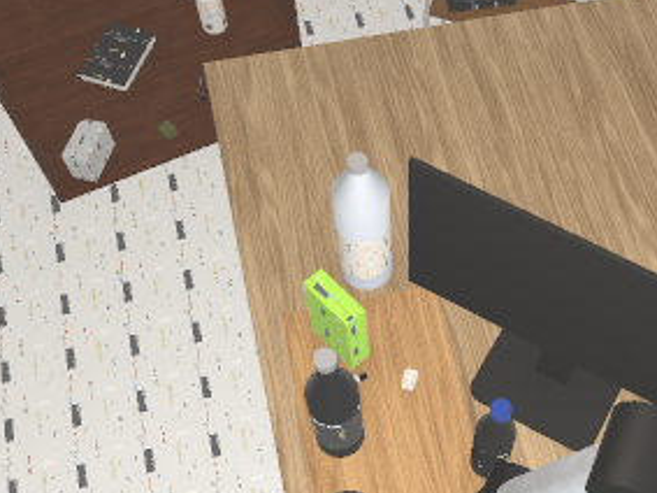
Looking at this photo, what's the depth of the bottle at [363, 224]?
143 cm
camera to the box at [337, 317] distance pls
141 cm
what depth is the spot at [604, 215] at
166 cm
The spot at [114, 398] is how far from the camera?
245 cm
Looking at this photo, is the spot at [142, 356] or the spot at [565, 482] farther from where the picture was taken?
the spot at [142, 356]
Give me the depth of the spot at [103, 154].
278 cm
Estimate how far from the lens the spot at [319, 317] is.
149 cm
